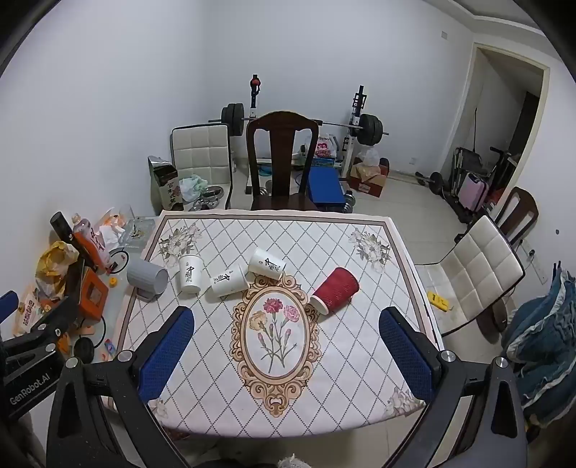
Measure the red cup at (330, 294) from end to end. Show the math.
True size ≈ 12.5 cm
Edge pixels: (316, 309), (352, 274)
Apparent size = √((352 − 316)² + (309 − 274)²) = 50 px
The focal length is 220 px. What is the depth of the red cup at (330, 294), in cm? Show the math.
Depth = focal length × true size / apparent size = 220 × 12.5 / 50 = 55.0 cm
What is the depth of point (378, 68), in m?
1.612
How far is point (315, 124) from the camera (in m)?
1.146
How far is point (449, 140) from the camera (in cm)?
214.7
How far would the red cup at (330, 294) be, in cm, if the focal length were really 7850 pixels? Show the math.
Depth = focal length × true size / apparent size = 7850 × 12.5 / 50 = 1962.5 cm
